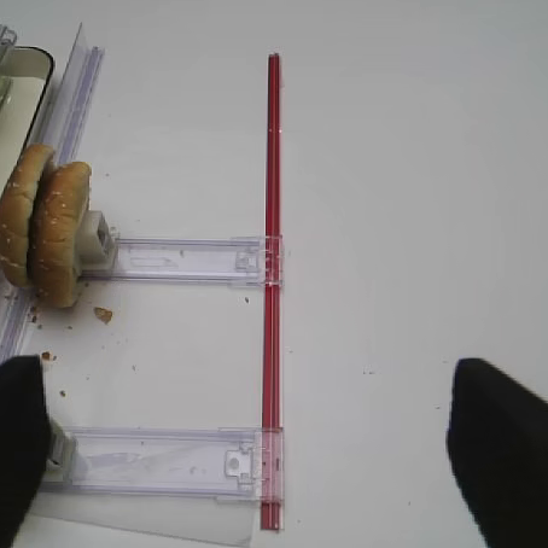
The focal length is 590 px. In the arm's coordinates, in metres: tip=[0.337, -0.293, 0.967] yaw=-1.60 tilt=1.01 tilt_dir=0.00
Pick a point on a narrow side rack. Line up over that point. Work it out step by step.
Narrow side rack: at (181, 258)
Going straight down, the gripper lands: below the picture
Offset right in the picture ≈ -0.055 m
Offset up in the picture ≈ 0.188 m
Picture right, in the arm's axes = (cos(yaw), sin(yaw)) = (cos(-1.60), sin(-1.60)) = (-0.029, -1.000)
Picture up, in the arm's axes = (-sin(yaw), cos(yaw)) = (1.000, -0.029)
Move = offset right × picture right + offset up × picture up = -0.055 × (-0.029, -1.000) + 0.188 × (1.000, -0.029) = (0.190, 0.050) m
Target = tip + move = (0.337, -0.293) + (0.190, 0.050) = (0.527, -0.243) m
Distance to move = √(0.190² + 0.050²) = 0.196 m
Already lined up (within 0.02 m)? 0.196 ≥ 0.02, so no
